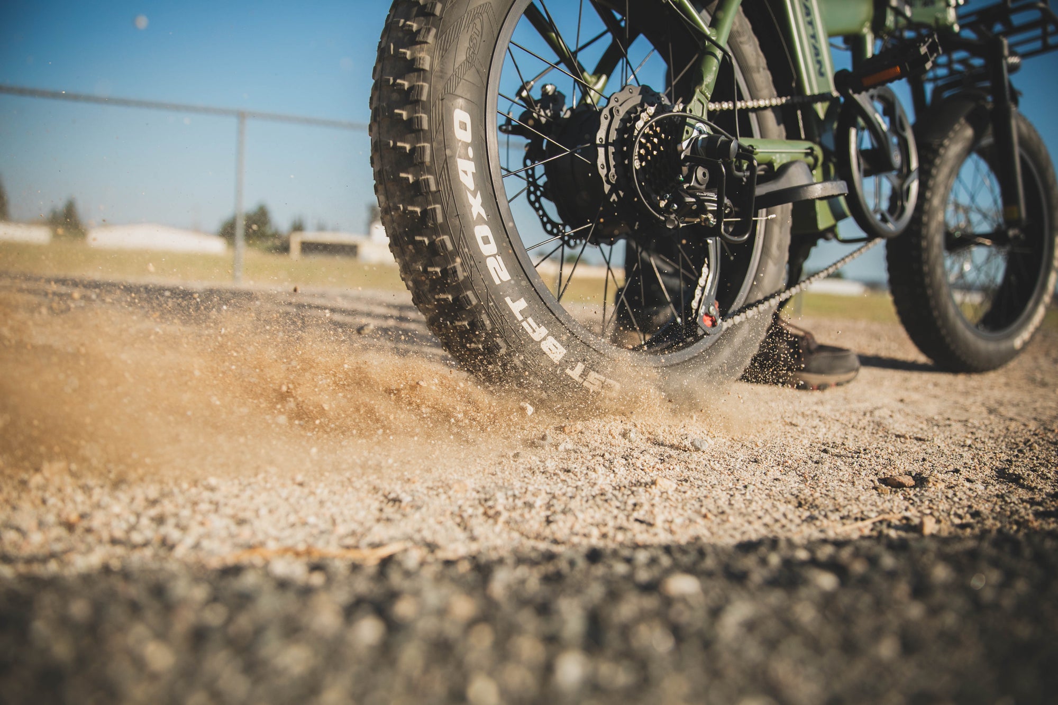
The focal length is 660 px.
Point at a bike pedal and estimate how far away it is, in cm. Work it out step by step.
Position in the image: (890, 66)
Edge pixels: (837, 87), (939, 46)
Size in the image = √((939 − 837)² + (87 − 46)²) = 110 px
Physical size ≈ 12.3 cm
Distance = focal length × physical size ÷ size in the image = 660 × 12.3 ÷ 110 = 73.8 cm
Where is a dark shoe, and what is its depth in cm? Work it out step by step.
Position in the image: (800, 360)
Edge pixels: (754, 355), (858, 368)
Size in the image = √((858 − 754)² + (368 − 355)²) = 105 px
Physical size ≈ 13.7 cm
Distance = focal length × physical size ÷ size in the image = 660 × 13.7 ÷ 105 = 86.1 cm
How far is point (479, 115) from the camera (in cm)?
53.0
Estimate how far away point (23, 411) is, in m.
0.421
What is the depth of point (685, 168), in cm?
63.4
